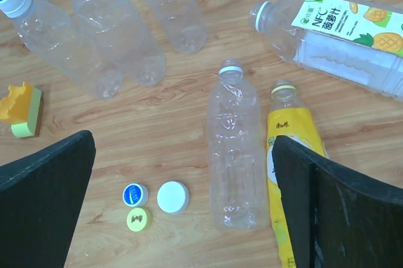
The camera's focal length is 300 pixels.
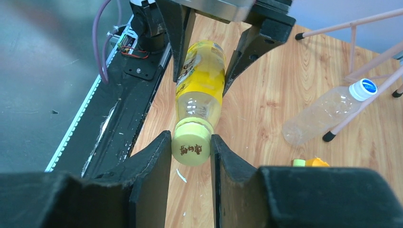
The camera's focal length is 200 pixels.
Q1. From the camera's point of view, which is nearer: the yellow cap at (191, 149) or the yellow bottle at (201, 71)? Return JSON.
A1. {"answer": "yellow cap"}

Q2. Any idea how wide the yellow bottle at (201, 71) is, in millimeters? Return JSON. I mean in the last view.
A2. {"answer_mm": 43}

